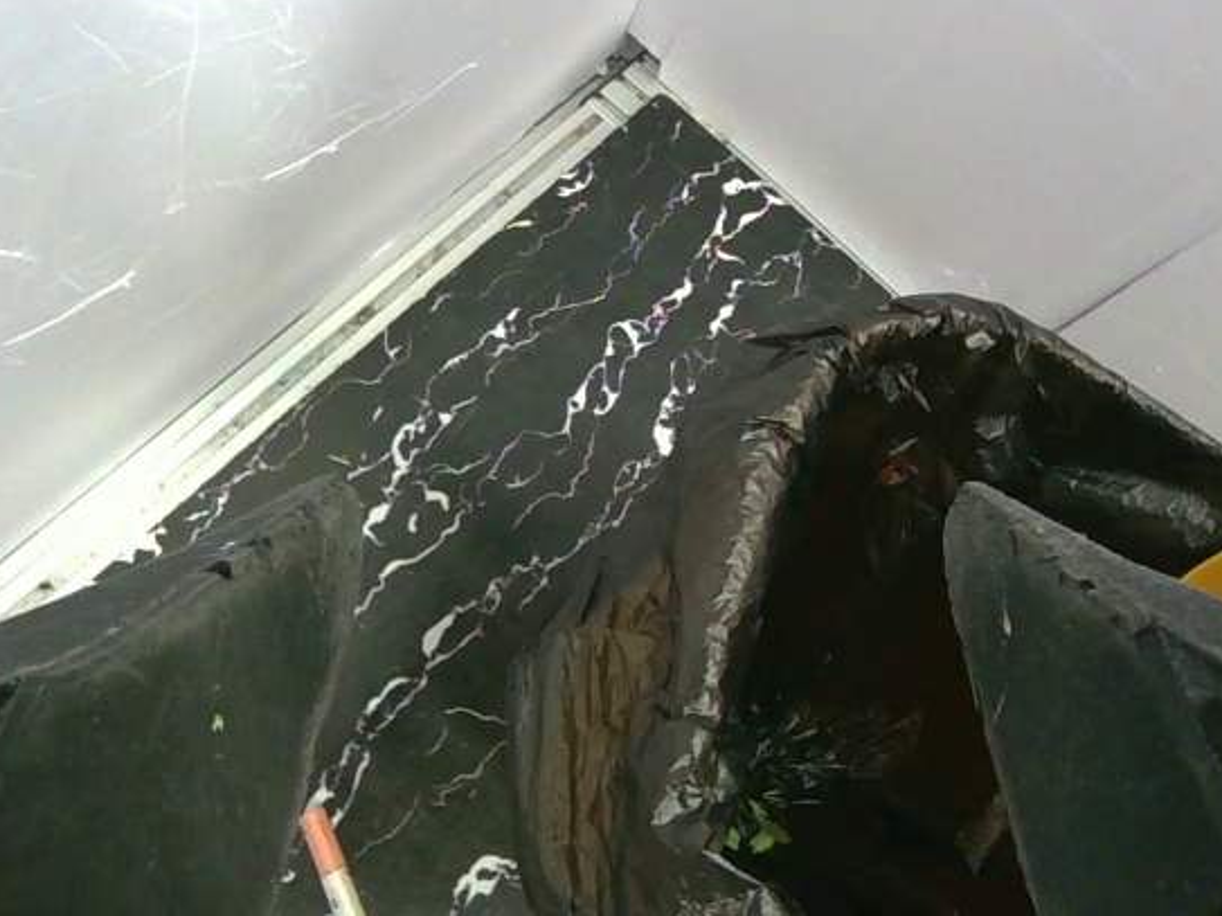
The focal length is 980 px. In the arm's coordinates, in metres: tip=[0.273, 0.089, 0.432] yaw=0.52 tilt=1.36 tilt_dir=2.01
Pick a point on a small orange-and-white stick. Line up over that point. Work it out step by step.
Small orange-and-white stick: at (322, 842)
Going straight down, the gripper lands at: (362, 761)
Gap right in the image ≈ -0.014 m
Gap up in the image ≈ -0.039 m
Image right, in the arm's axes = (cos(yaw), sin(yaw)) = (cos(0.52), sin(0.52)) = (0.868, 0.497)
Image up, in the arm's axes = (-sin(yaw), cos(yaw)) = (-0.497, 0.868)
Move = gap right × image right + gap up × image up = -0.014 × (0.868, 0.497) + (-0.039) × (-0.497, 0.868) = (0.007, -0.041) m
Target = tip + move = (0.273, 0.089) + (0.007, -0.041) = (0.280, 0.048) m
Length of the move = √(0.007² + (-0.041)²) = 0.042 m
Lined up before the move (within 0.02 m)? 0.042 ≥ 0.02, so no
